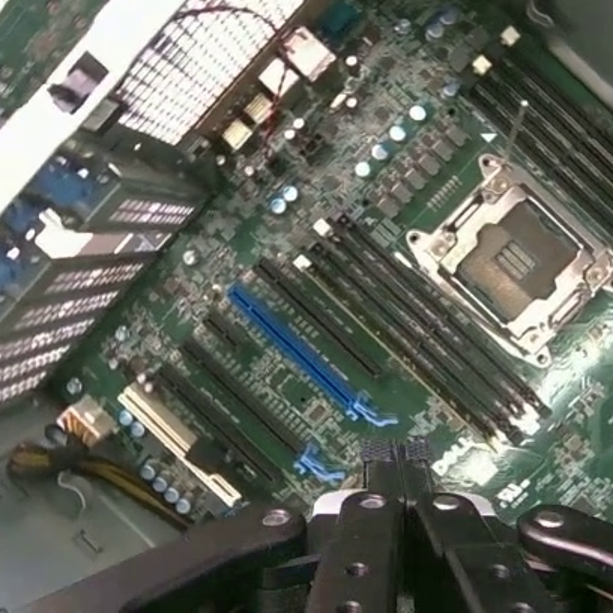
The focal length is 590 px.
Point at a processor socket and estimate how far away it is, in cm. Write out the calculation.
Position in the image: (511, 256)
Opposite edges: (458, 206), (574, 315)
Span in pixels = √((574 − 458)² + (315 − 206)²) = 159 px
Physical span ≈ 8.4 cm
Distance from the camera = focal length × physical span ÷ span in pixels = 590 × 8.4 ÷ 159 = 31.2 cm
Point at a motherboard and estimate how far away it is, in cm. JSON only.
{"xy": [443, 253], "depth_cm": 31.5}
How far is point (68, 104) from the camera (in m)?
0.18
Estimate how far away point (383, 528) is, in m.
0.10
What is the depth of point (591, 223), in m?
0.32
